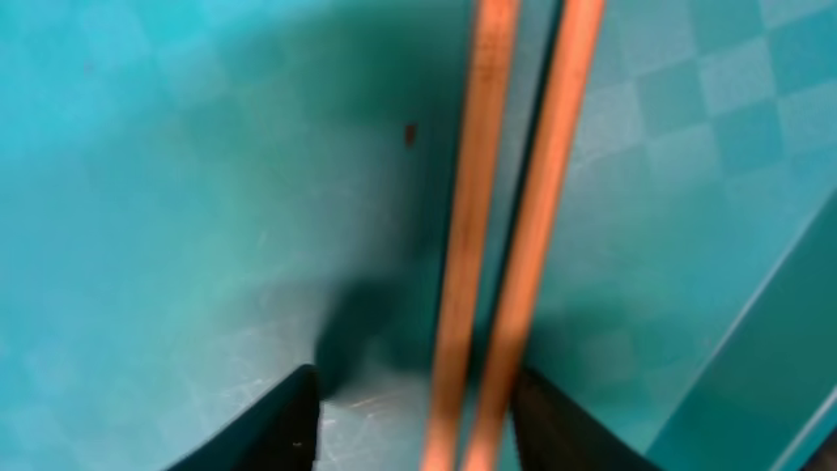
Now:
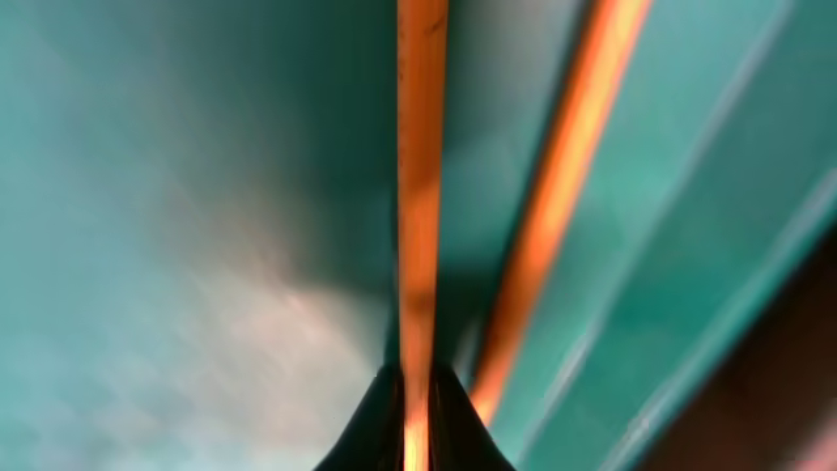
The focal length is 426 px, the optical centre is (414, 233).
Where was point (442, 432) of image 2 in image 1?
on the gripper
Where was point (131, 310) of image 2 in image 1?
[195, 436]
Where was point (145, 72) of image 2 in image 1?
[282, 273]
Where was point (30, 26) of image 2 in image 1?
[221, 233]
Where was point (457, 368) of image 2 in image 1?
on the gripper
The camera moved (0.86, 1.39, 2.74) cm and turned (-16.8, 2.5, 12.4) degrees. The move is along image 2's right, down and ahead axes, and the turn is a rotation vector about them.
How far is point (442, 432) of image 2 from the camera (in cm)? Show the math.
Match in image 1: it moves with the camera, so can't triangulate
Depth by eye ~ 7.0 cm
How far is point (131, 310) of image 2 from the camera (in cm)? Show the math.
Match in image 1: (195, 436)
Lens distortion: small
Without the rotation = (195, 436) rotated by (16.8, -2.5, -12.4) degrees = (227, 341)
Shift in x = 227 - 131 = 96 px
Pixels from centre = 227 - 414 = -187 px
Depth = (focal length * move right - pixels from centre * move ahead) / shift = (426 * 0.86 - (-187) * 2.74) / 96 = (366.36 - (-512.38)) / 96 = 878.74 / 96 = 9.2 cm
